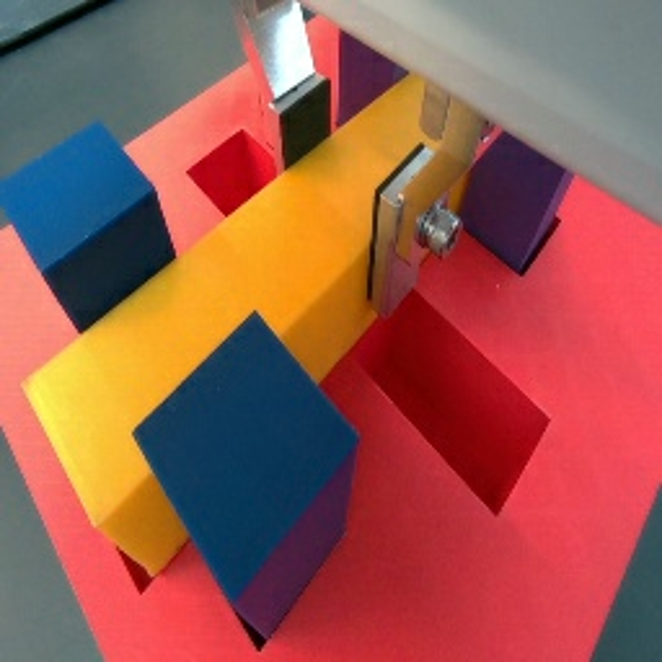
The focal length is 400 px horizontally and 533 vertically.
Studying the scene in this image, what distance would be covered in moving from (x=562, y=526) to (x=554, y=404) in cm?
3.1

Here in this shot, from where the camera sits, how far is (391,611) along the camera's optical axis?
4.33 inches

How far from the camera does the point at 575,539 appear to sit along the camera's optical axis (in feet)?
0.39

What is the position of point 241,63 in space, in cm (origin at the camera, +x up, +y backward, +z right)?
(16.0, -31.9, -6.5)

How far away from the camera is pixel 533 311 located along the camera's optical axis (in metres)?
0.15

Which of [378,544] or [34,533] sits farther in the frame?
[34,533]

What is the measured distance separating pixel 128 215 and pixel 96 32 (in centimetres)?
32.4

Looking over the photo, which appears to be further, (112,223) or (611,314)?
(611,314)

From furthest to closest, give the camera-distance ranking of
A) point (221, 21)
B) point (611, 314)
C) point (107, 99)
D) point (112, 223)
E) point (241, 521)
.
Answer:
point (221, 21) > point (107, 99) > point (611, 314) > point (112, 223) > point (241, 521)

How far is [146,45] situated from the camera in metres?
0.33

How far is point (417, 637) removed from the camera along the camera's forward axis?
10.7 cm

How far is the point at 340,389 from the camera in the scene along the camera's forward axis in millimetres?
138

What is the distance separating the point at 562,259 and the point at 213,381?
14.9cm

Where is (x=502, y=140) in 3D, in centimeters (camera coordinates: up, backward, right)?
(5.0, -13.9, 6.2)

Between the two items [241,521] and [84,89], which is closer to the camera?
[241,521]

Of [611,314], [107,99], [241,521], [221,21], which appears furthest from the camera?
[221,21]

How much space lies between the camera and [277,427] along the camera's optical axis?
0.245 feet

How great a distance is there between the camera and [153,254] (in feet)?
0.37

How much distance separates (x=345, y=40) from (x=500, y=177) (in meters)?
0.08

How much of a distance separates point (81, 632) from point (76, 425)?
102 millimetres

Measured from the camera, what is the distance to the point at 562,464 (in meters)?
0.13

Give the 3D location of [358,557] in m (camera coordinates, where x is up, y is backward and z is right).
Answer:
(-0.049, -0.116, 0.010)
